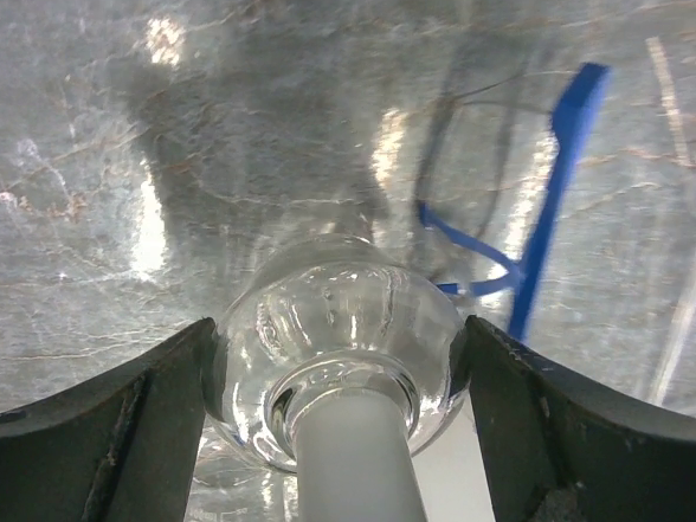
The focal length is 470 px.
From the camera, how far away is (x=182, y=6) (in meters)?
0.136

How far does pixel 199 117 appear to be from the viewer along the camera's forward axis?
151 mm

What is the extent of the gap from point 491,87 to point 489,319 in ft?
0.346

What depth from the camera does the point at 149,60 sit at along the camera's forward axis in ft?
0.460

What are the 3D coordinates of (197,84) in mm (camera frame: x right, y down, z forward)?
(-48, -56, 146)

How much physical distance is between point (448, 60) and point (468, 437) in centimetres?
19.7

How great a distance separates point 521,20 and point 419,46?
3.7 cm

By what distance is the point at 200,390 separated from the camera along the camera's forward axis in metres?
0.122

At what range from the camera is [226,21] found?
14.0 centimetres

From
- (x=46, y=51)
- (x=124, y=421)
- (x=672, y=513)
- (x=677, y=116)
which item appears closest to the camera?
(x=672, y=513)

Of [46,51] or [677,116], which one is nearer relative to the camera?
[46,51]

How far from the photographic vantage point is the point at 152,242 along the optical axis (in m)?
0.167

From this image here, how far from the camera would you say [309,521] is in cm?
9.0

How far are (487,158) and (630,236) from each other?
8.9cm

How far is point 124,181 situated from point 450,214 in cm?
12.1

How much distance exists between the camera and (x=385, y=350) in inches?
4.72

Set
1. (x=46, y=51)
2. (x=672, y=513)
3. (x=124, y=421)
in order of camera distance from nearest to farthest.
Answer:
(x=672, y=513) → (x=124, y=421) → (x=46, y=51)

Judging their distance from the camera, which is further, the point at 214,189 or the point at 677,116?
the point at 677,116

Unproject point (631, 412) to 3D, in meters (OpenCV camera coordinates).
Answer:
(0.045, 0.024, 0.073)

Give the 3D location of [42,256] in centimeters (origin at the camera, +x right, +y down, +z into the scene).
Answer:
(-10.7, -0.2, 16.1)

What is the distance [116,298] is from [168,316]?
0.066 ft

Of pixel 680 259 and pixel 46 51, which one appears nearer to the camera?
pixel 46 51

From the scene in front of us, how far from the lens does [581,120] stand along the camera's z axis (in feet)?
0.425
